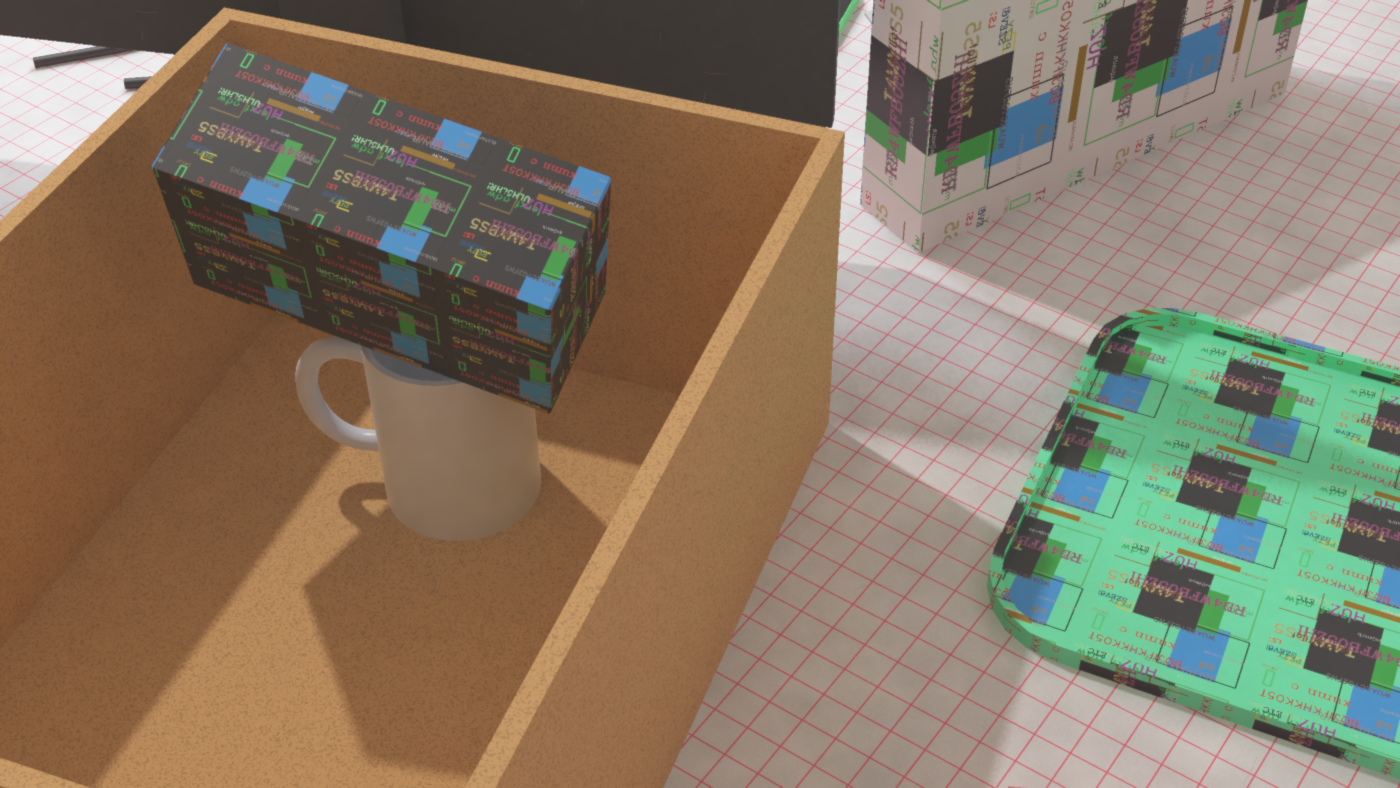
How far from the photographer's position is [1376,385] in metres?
0.904

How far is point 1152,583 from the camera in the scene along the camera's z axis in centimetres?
81.0

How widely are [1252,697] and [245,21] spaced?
53.5 cm

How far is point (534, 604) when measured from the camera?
804mm

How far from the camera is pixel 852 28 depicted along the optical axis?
1154mm

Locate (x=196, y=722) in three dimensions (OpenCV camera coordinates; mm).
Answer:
(-208, 135, 758)

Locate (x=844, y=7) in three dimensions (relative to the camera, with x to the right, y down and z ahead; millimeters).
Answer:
(91, -243, 1157)

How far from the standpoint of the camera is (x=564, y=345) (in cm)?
74.0

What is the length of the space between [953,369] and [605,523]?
0.201m

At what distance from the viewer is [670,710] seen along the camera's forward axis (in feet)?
2.354

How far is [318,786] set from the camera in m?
0.735

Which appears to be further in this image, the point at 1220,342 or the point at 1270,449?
the point at 1220,342

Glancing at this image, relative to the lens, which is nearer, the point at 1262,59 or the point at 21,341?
the point at 21,341

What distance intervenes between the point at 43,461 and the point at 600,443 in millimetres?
251

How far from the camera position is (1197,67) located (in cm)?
103.1

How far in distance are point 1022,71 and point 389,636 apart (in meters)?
0.433

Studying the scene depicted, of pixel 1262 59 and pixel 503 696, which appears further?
pixel 1262 59
